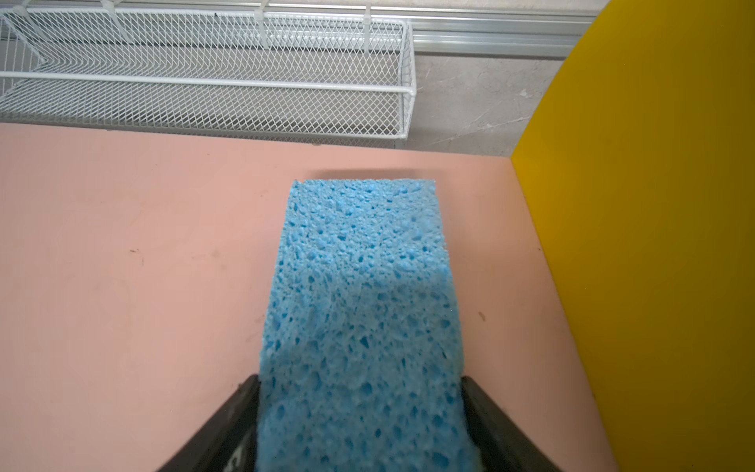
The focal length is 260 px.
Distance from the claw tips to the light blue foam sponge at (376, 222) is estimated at 6 cm.
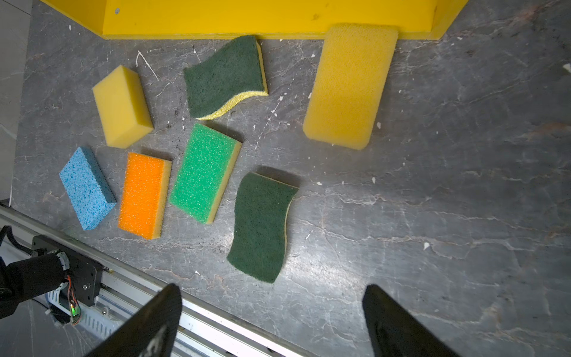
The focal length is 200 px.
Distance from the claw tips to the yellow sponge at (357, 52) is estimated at 22 cm.
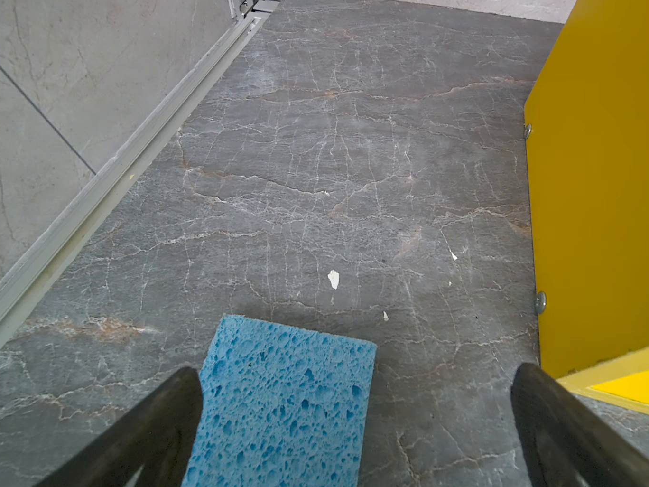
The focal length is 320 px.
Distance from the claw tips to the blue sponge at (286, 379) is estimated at 6 cm.
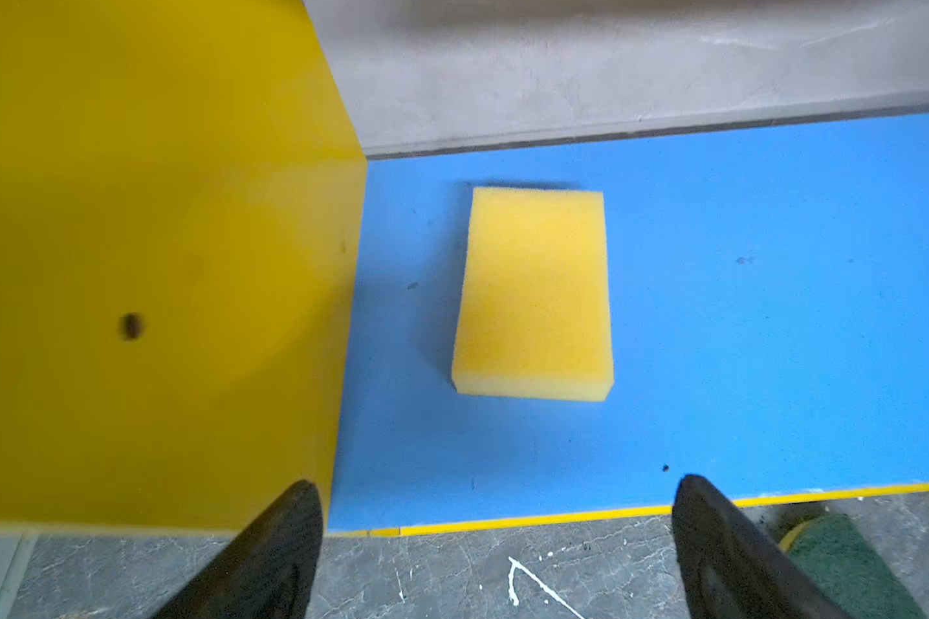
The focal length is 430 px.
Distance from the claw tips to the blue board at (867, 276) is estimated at 25 cm.
